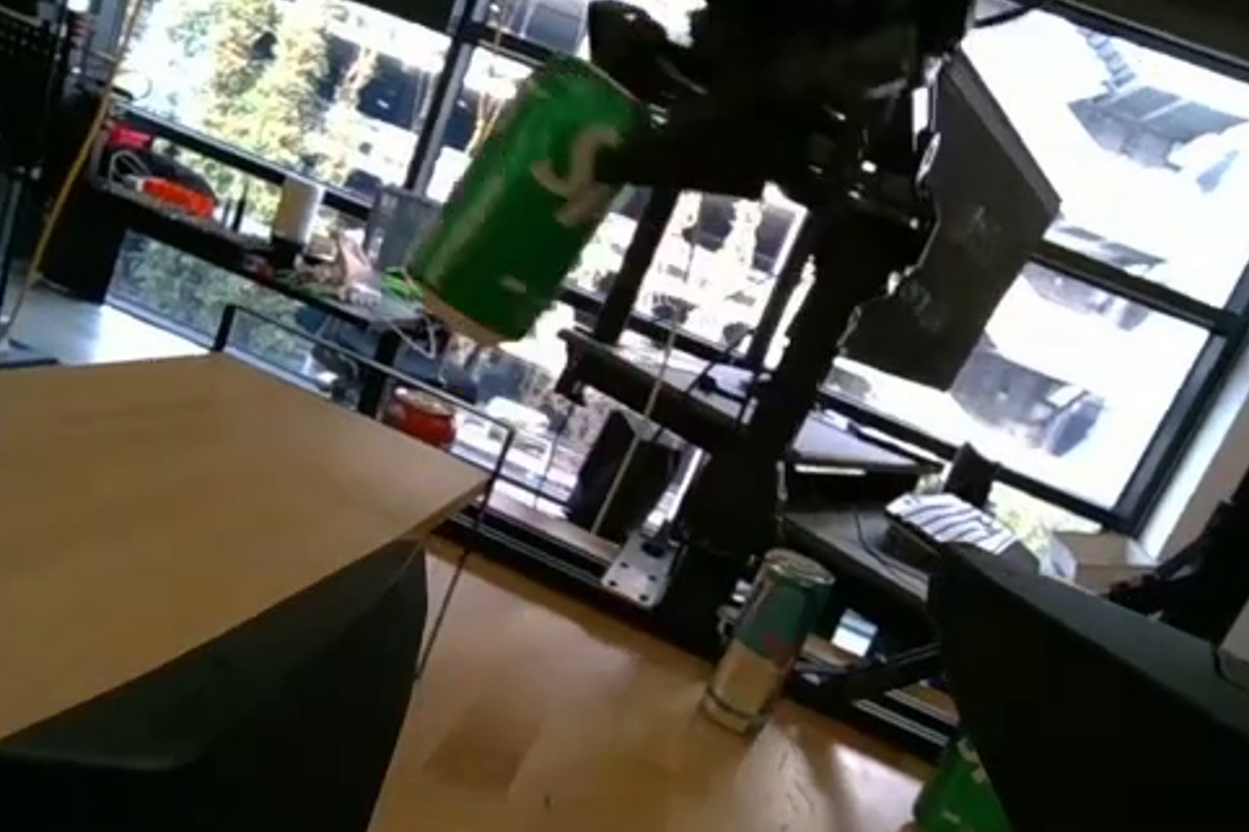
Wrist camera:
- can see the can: Yep
